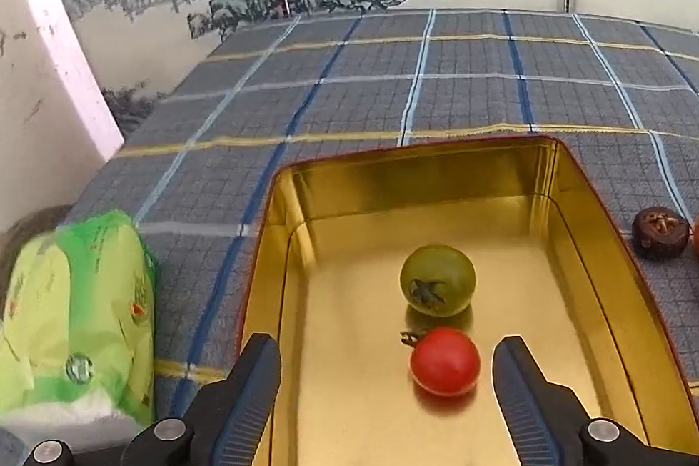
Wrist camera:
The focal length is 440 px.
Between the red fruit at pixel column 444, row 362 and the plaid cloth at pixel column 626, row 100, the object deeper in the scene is the plaid cloth.
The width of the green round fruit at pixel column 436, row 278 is 3.8 cm.
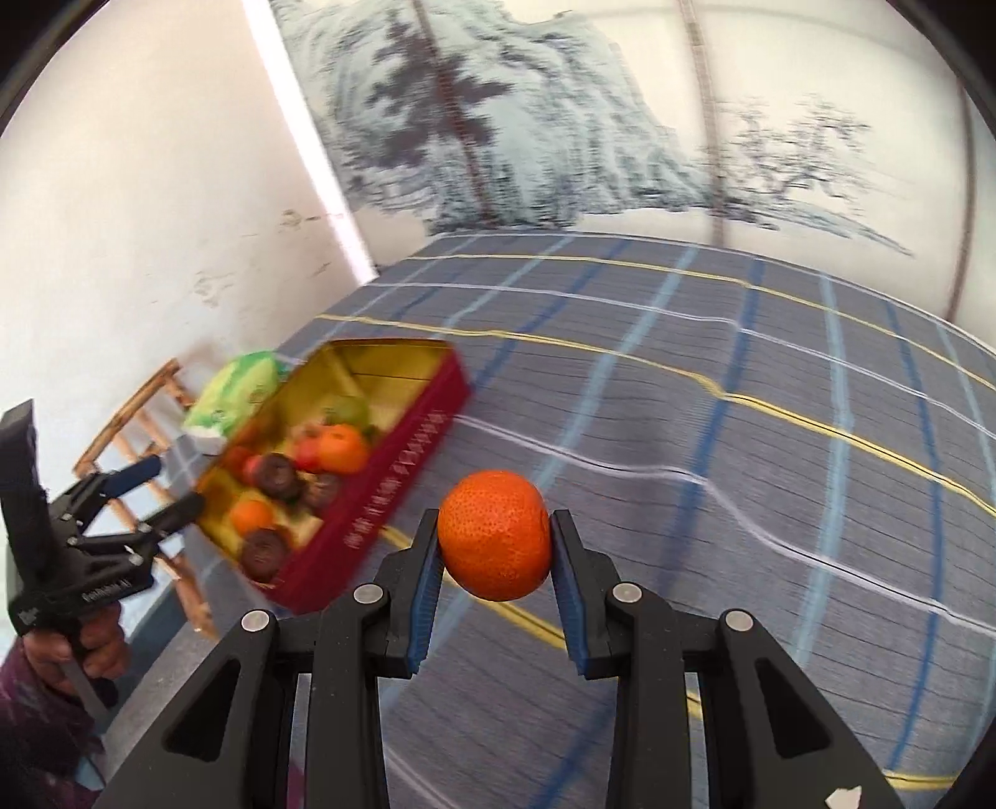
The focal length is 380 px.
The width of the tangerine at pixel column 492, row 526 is 3.1 cm.
